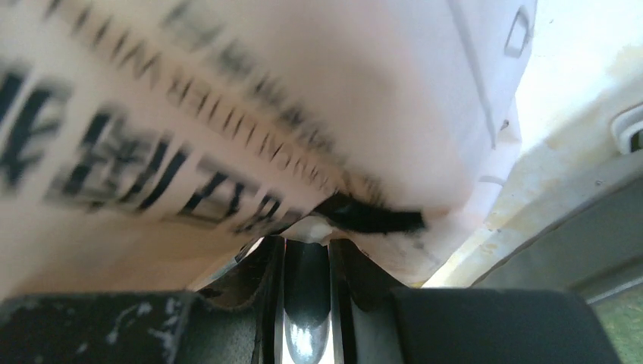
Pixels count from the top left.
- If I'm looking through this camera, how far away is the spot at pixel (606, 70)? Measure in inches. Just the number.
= 5.7
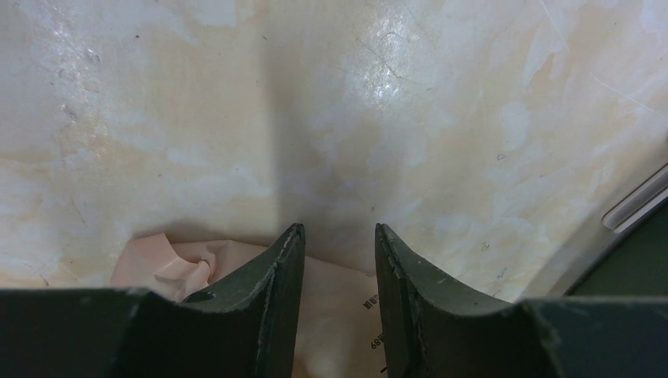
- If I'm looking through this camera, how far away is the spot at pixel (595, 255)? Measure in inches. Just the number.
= 9.3
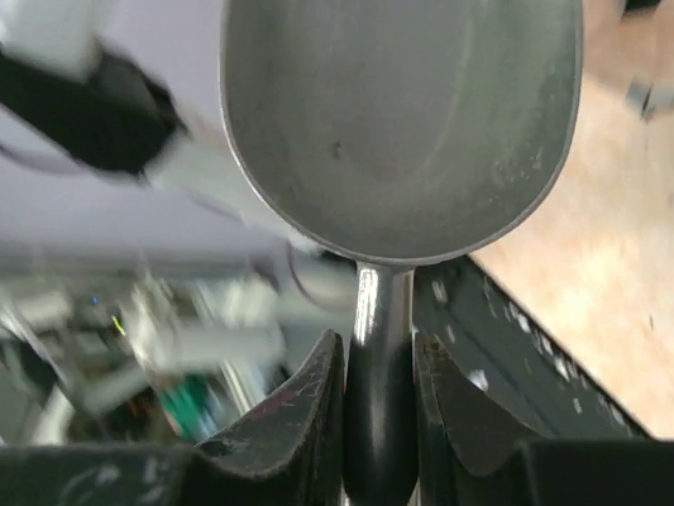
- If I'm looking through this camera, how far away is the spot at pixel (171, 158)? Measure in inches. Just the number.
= 17.7
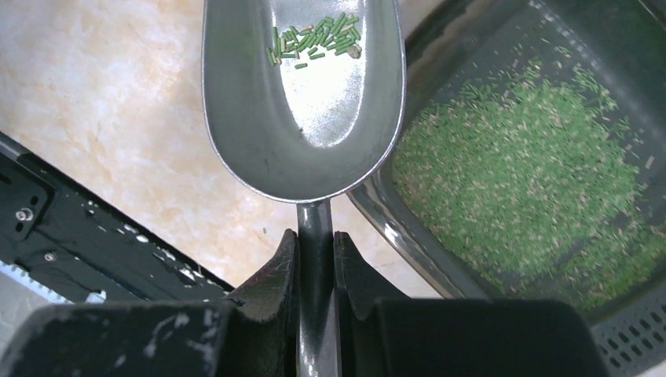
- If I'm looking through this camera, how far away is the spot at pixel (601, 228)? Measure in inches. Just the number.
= 13.3
